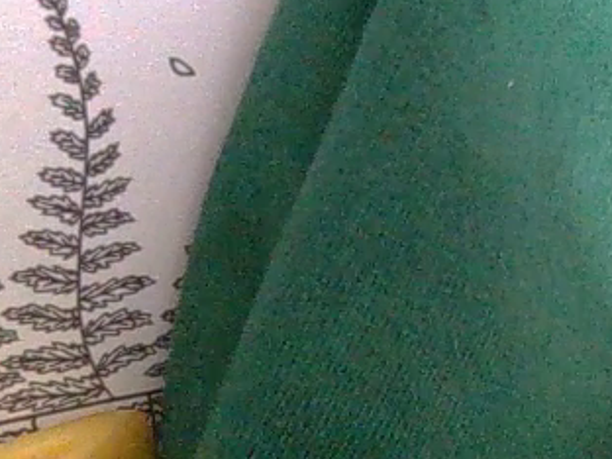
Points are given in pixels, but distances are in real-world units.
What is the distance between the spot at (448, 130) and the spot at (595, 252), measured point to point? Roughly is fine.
About 34 millimeters apart.
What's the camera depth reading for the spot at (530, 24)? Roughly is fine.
Depth: 98 millimeters.
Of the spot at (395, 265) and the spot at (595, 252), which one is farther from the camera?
The spot at (595, 252) is further away.
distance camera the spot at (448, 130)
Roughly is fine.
91 millimeters.
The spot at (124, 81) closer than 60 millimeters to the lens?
No
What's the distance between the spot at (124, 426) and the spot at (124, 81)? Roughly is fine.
I get 39 millimeters.
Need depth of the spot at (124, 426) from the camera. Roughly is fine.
91 millimeters, roughly.
